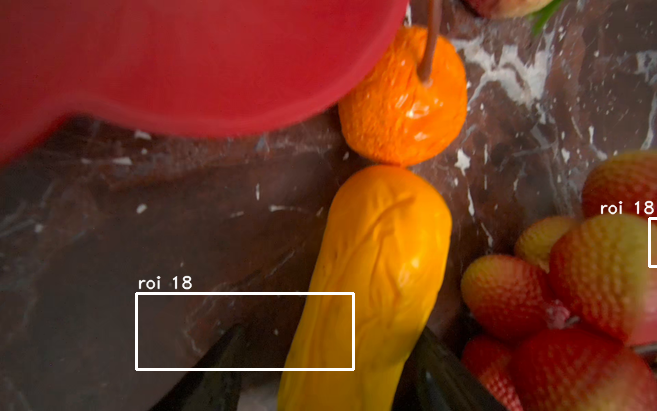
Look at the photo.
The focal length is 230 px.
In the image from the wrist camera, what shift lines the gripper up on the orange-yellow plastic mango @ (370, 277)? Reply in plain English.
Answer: About 0.014 m to the right and 0.036 m up.
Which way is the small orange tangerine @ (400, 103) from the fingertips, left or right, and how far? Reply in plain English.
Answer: Roughly 0.025 m to the right.
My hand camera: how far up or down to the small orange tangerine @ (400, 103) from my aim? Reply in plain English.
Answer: Move 0.081 m up.
